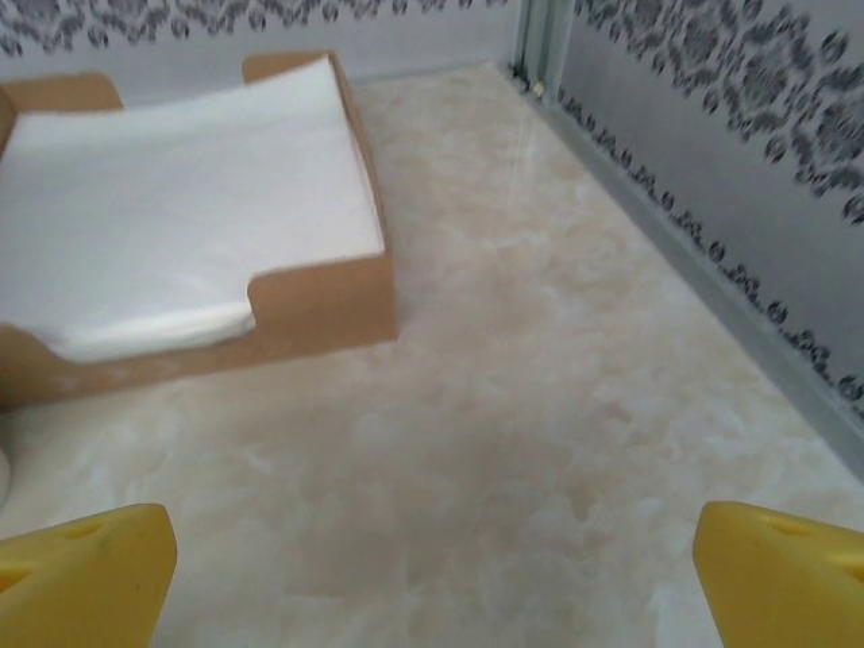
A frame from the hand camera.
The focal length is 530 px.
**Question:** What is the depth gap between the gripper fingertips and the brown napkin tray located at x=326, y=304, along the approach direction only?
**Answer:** Looks like 147mm.

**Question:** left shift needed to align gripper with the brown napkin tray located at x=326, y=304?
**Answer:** Yes.

